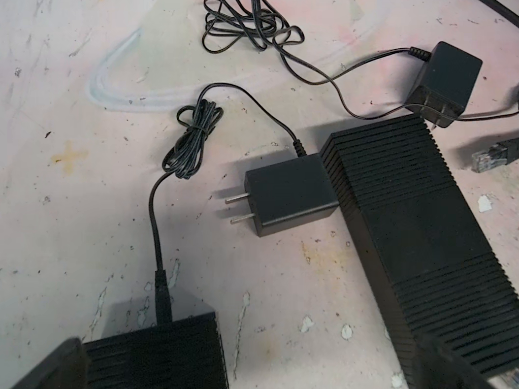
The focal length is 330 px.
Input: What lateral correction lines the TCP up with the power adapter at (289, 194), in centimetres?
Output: 2.8 centimetres to the right.
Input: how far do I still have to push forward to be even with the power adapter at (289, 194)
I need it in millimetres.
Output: About 106 millimetres.
